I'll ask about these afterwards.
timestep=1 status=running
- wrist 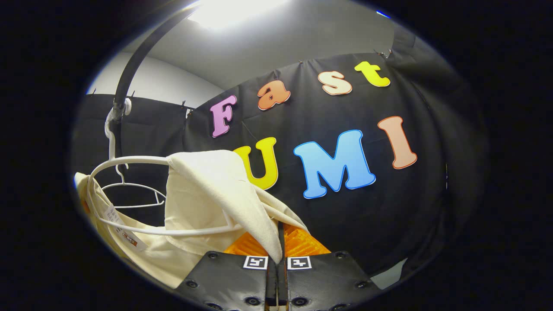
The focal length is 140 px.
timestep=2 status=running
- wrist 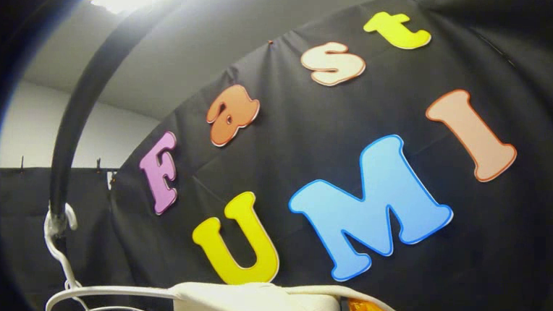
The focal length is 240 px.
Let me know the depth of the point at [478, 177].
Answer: 419 millimeters
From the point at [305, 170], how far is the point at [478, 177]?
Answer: 476 millimeters
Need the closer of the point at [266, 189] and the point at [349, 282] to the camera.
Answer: the point at [349, 282]
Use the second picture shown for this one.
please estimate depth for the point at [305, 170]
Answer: 637 millimeters
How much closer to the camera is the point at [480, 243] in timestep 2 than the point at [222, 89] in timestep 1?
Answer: 1879 millimeters
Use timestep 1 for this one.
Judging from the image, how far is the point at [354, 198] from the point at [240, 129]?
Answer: 798 millimeters
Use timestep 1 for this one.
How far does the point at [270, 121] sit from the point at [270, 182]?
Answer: 408 millimeters
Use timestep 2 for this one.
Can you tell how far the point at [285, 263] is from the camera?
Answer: 586 millimeters
